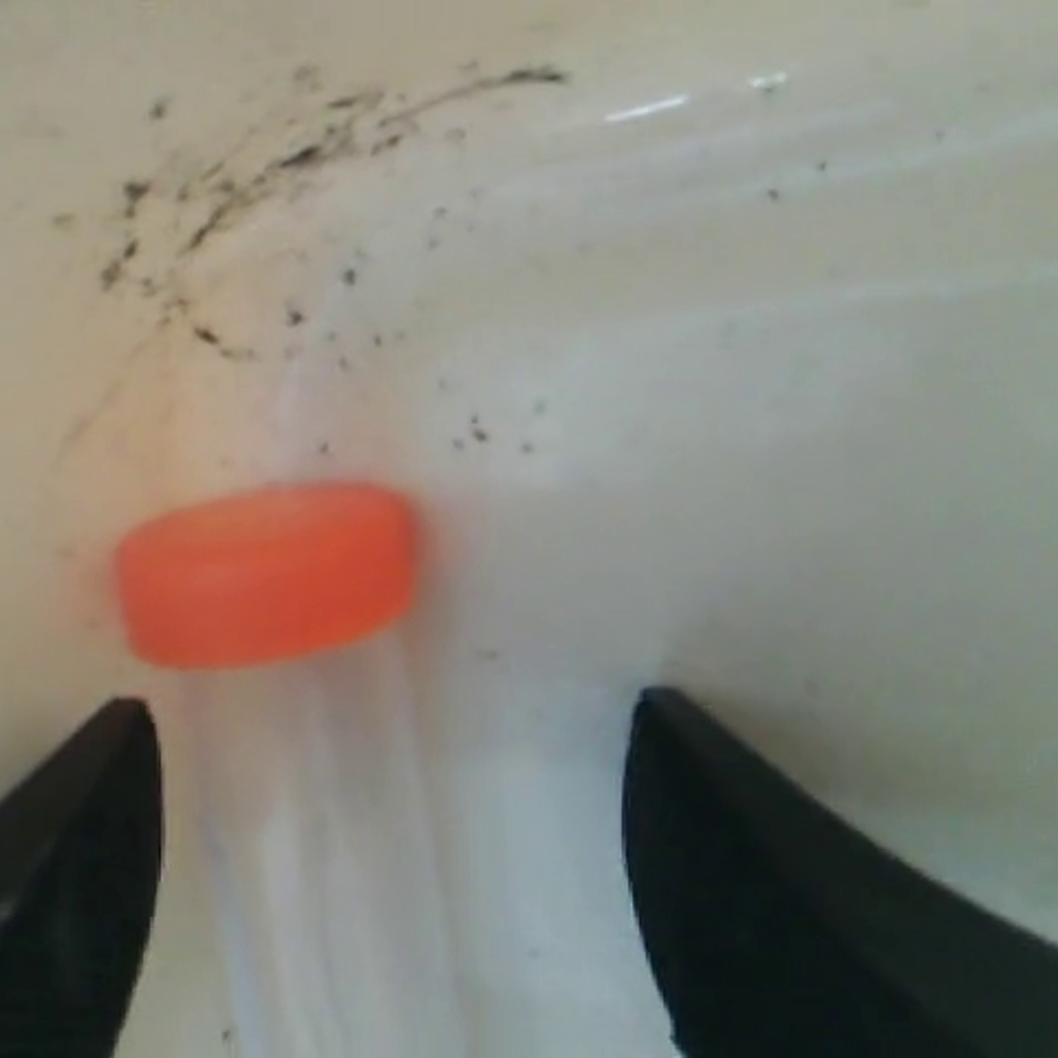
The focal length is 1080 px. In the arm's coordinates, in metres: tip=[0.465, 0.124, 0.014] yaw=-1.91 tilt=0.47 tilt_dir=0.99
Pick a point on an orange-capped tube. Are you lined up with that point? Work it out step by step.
Orange-capped tube: pixel (265, 574)
Where the gripper would land: (417, 744)
Error right in the image ≈ -0.009 m
Error up in the image ≈ 0.025 m
Image right, in the arm's axes = (cos(yaw), sin(yaw)) = (cos(-1.91), sin(-1.91)) = (-0.333, -0.943)
Image up, in the arm's axes = (-sin(yaw), cos(yaw)) = (0.943, -0.333)
Move = error right × image right + error up × image up = -0.009 × (-0.333, -0.943) + 0.025 × (0.943, -0.333) = (0.027, 0.000) m
Goal = tip + move = (0.465, 0.124) + (0.027, 0.000) = (0.492, 0.124) m
Length of the move = √(0.027² + 0.000²) = 0.027 m
Lined up (within 0.02 m)? 0.027 ≥ 0.02, so no
